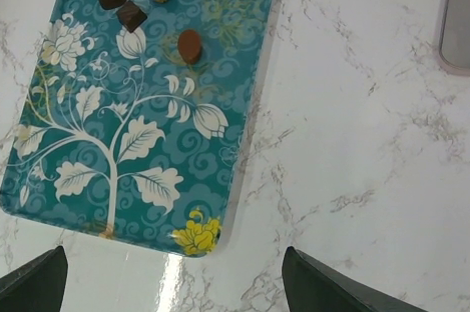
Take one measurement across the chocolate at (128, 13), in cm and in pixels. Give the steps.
True size ≈ 2.8 cm
Opposite edges: (121, 7), (140, 25)
Apparent size = √((140 - 121)² + (25 - 7)²) = 26 px
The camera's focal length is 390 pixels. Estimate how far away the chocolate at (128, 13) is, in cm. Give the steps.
Distance from the camera = focal length · true size / apparent size = 390 · 2.8 / 26 = 42.0 cm
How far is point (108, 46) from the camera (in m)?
0.456
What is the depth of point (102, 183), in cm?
42.4
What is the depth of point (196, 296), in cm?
37.4
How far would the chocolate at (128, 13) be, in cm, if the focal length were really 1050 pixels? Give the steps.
Distance from the camera = focal length · true size / apparent size = 1050 · 2.8 / 26 = 113.1 cm
